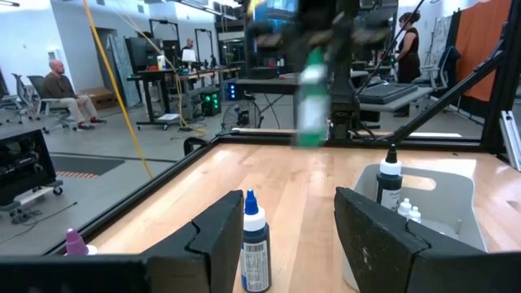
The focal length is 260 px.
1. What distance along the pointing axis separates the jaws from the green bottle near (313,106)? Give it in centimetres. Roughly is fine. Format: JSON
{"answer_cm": 22}
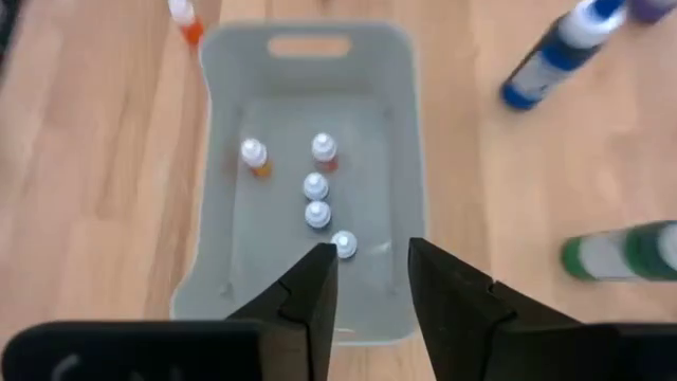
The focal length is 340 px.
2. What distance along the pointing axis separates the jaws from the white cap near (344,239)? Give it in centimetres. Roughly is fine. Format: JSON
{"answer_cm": 12}
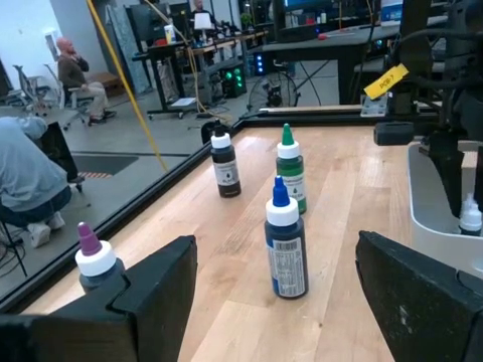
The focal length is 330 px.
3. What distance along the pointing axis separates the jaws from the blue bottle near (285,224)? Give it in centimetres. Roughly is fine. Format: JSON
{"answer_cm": 15}
